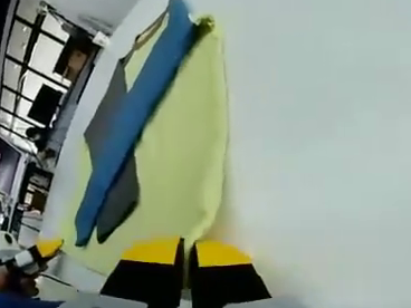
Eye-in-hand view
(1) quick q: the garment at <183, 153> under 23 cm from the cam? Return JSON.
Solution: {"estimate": true}
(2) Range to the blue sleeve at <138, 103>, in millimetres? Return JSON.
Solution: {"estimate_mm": 273}
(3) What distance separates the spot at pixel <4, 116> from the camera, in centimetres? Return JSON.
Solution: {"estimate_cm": 441.3}
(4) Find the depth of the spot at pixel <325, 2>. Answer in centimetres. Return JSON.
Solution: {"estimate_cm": 12.1}
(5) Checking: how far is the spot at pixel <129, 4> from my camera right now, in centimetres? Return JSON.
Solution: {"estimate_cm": 230.8}
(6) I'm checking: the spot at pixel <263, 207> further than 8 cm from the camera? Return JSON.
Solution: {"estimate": true}
